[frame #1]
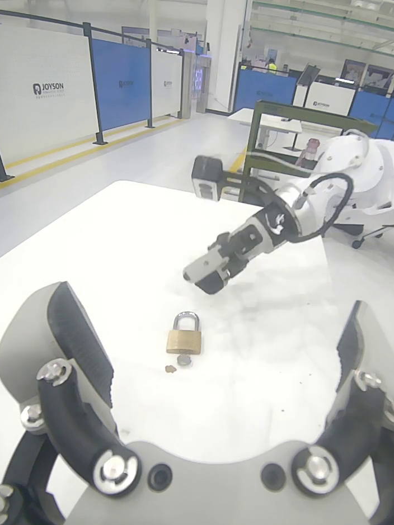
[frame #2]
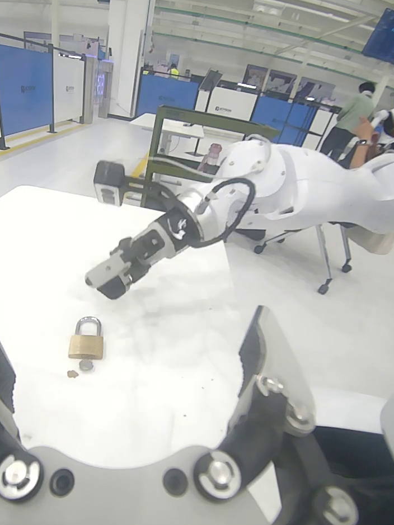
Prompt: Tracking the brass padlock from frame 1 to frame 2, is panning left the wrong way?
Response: No

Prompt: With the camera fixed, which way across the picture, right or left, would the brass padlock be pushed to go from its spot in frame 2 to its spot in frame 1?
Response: Right

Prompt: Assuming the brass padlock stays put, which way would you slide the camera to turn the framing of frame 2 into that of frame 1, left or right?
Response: Left

